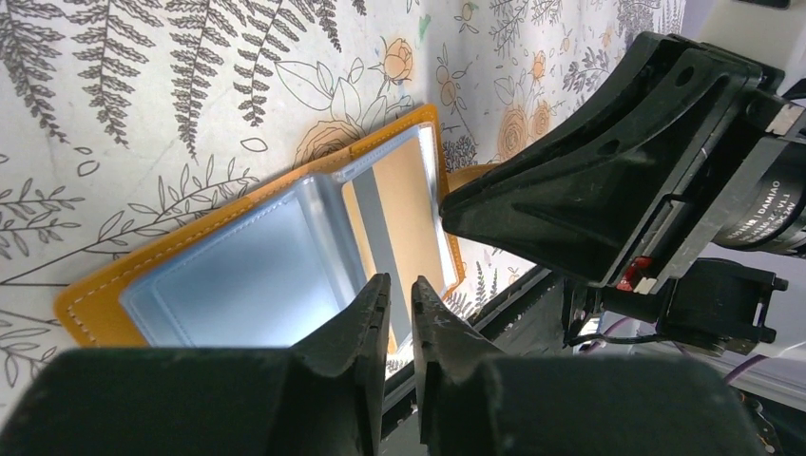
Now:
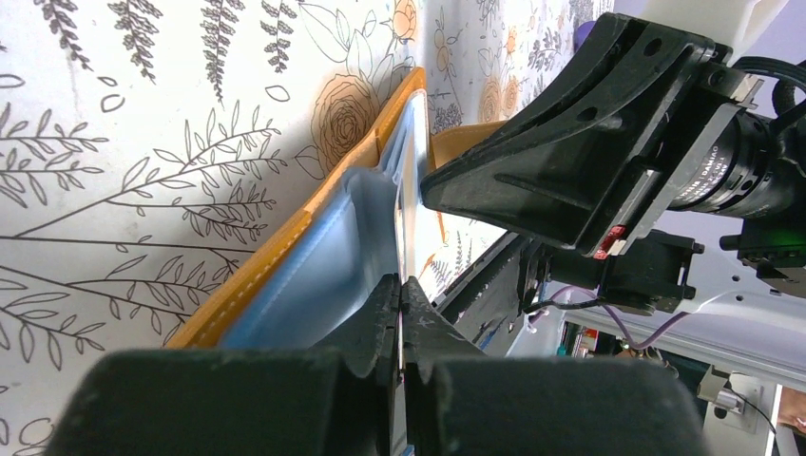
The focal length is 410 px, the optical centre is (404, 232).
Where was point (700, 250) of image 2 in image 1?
[783, 286]
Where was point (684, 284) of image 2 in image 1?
[762, 325]
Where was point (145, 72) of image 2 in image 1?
[119, 139]
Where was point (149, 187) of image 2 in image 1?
[124, 236]
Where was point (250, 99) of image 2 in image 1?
[225, 152]
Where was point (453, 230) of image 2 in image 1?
[472, 261]
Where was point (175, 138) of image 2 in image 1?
[149, 192]
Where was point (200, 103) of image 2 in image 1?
[173, 160]
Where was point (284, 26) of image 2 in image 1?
[259, 84]
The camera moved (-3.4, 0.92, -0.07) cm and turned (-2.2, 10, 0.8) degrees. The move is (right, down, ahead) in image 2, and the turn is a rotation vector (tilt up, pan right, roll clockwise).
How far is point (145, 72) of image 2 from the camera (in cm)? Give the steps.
Match in image 1: (119, 139)
Lens distortion: small
Without the rotation = (119, 139) rotated by (2.2, -10, -0.8) degrees = (-9, 111)
Parallax in x = -9 - 145 = -154 px
Pixels from centre = -9 - 404 = -413 px
Depth = (focal length · move right - pixels from centre · move ahead) / parallax = (410 · (-3.4) - (-413) · (-0.07)) / (-154) = (-1394 - 28.91) / (-154) = -1422.91 / (-154) = 9.2 cm
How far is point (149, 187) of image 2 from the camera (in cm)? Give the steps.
Match in image 1: (124, 236)
Lens distortion: small
Without the rotation = (124, 236) rotated by (2.2, -10, -0.8) degrees = (3, 225)
Parallax in x = 3 - 149 = -146 px
Pixels from centre = 3 - 404 = -401 px
Depth = (focal length · move right - pixels from centre · move ahead) / parallax = (410 · (-3.4) - (-401) · (-0.07)) / (-146) = (-1394 - 28.07) / (-146) = -1422.07 / (-146) = 9.7 cm
